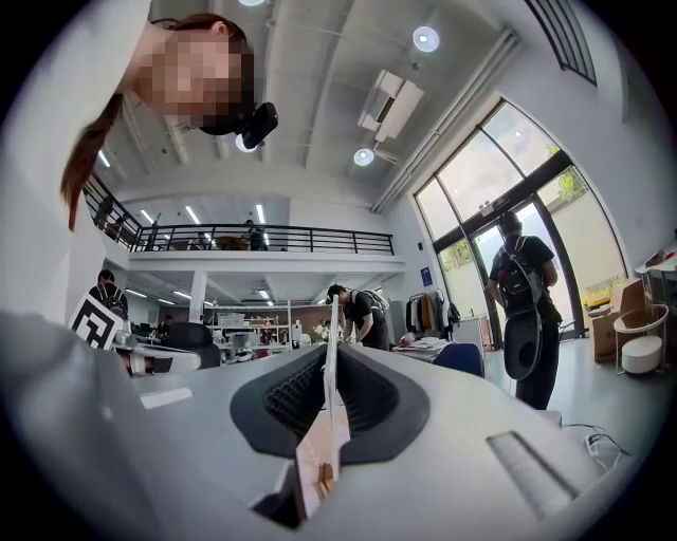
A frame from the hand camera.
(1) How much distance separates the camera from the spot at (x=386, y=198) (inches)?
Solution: 188.7 inches.
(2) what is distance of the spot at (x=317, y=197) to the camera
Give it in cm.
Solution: 484.7 centimetres.
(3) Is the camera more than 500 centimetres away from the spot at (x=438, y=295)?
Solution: No.
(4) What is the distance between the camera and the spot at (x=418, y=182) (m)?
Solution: 3.922 metres.
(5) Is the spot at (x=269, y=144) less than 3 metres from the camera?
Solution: No.
